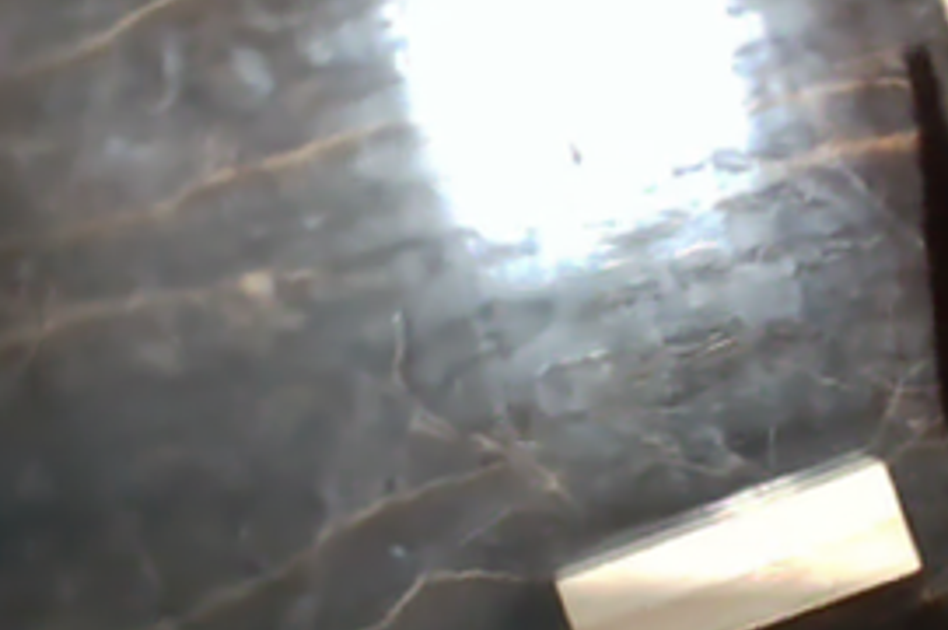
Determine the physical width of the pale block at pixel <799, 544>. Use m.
0.028m.
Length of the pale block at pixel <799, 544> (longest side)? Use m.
0.075m.
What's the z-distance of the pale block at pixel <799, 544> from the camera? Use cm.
33.9cm.
